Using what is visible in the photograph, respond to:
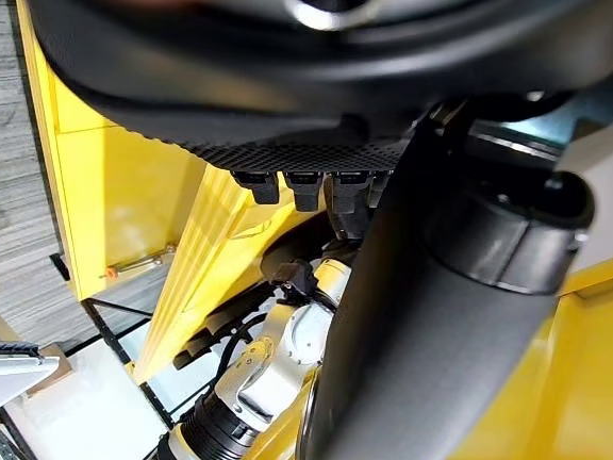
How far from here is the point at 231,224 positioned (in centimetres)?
30.9

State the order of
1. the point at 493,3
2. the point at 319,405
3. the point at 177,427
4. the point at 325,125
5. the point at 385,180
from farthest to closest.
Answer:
the point at 177,427
the point at 385,180
the point at 319,405
the point at 325,125
the point at 493,3

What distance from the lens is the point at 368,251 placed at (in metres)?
0.067

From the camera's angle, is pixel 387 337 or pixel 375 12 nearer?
pixel 375 12

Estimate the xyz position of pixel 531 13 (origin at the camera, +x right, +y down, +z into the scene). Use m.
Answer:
(0.028, -0.027, 0.038)

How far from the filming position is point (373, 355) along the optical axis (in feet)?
0.215

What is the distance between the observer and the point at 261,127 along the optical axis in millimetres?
63

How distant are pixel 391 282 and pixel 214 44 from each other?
0.159 ft

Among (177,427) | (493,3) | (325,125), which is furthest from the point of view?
(177,427)

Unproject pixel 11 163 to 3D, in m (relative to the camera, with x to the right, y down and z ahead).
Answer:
(-0.725, -0.163, 0.846)

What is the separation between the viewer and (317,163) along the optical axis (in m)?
0.093

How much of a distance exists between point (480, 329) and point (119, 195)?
0.931 meters

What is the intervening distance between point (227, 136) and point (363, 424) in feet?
0.231

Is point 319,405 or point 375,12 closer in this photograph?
point 375,12

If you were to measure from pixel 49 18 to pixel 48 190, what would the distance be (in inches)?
46.69

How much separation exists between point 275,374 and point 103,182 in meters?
0.708

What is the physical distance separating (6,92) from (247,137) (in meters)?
0.924

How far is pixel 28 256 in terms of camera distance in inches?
46.20

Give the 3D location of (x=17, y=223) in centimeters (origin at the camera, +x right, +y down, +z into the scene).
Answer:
(-85.6, -1.9, 101.8)

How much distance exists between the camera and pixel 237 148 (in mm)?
83

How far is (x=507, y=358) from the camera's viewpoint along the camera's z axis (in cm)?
5.8

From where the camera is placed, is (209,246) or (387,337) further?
(209,246)

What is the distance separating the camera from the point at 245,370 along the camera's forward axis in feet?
0.878
